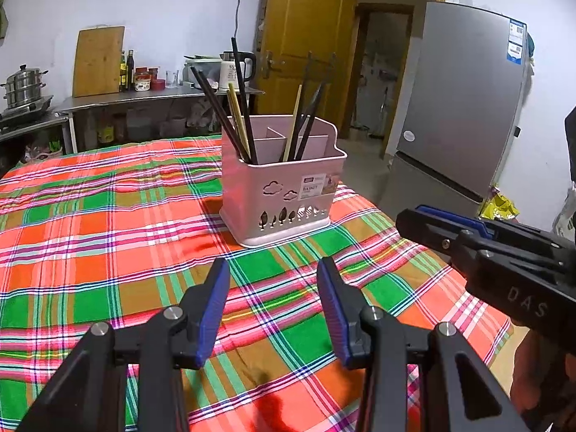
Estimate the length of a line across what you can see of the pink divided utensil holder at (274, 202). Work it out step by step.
Physical span ≈ 17.5 cm
Edge pixels: (281, 240), (285, 115)
Apparent span = √((285 - 281)² + (240 - 115)²) = 125 px
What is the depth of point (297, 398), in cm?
15.4
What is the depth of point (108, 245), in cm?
26.7
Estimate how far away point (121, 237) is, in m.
0.28
